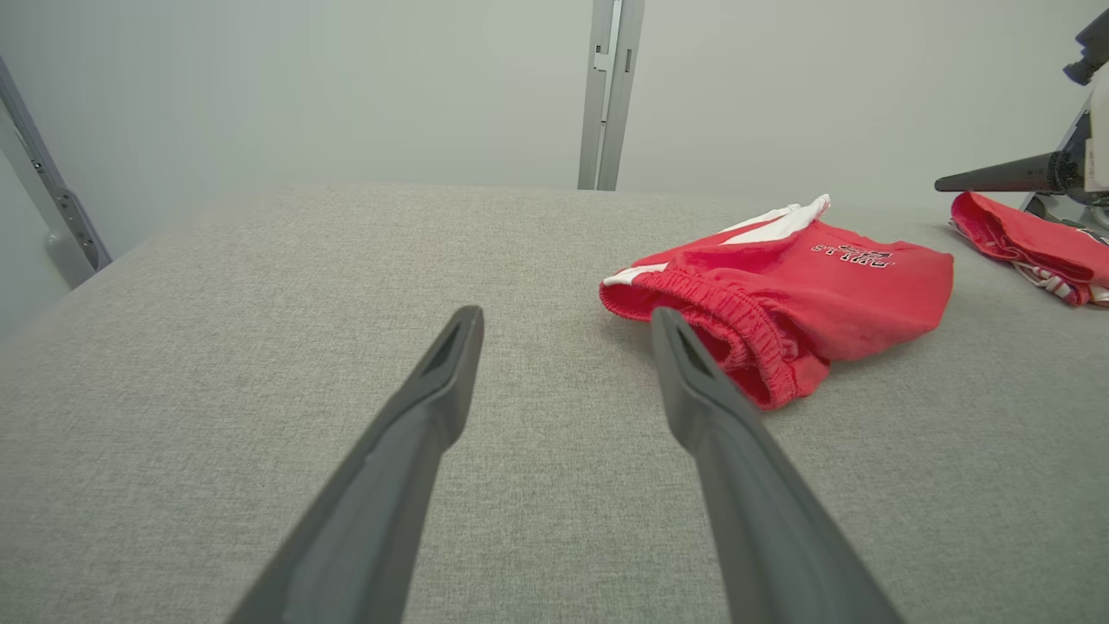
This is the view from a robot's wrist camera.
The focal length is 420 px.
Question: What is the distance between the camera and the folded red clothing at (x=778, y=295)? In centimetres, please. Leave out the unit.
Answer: 24.2

